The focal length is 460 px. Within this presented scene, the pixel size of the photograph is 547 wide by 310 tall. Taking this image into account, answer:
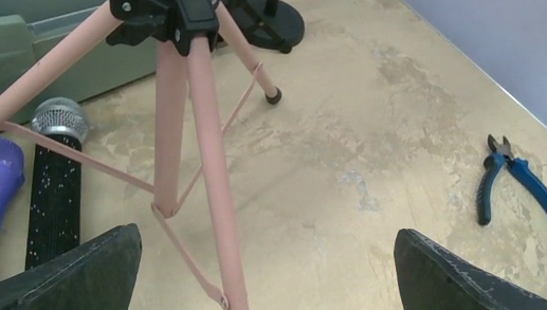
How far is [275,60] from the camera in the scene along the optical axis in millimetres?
622

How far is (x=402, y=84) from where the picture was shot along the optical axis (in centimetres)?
65.0

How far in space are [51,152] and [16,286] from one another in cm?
34.7

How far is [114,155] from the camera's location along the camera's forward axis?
1.541ft

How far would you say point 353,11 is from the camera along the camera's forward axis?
0.746 m

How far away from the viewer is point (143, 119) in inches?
19.97

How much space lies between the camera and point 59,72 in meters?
0.279

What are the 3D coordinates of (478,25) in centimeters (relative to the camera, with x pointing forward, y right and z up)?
(76.4, 35.0, 22.0)

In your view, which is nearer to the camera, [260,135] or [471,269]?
[471,269]

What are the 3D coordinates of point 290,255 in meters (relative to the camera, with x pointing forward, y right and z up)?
(0.440, 0.017, -0.097)

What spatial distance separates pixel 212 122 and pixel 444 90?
514 millimetres

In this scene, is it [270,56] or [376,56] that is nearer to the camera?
[270,56]

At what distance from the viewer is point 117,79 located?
0.511 m

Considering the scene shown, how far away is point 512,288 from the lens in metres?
0.092

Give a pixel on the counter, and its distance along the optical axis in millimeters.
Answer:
[385,170], 535 millimeters

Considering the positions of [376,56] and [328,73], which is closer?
[328,73]

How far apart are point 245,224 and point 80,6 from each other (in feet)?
0.828

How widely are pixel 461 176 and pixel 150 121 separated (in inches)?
14.87
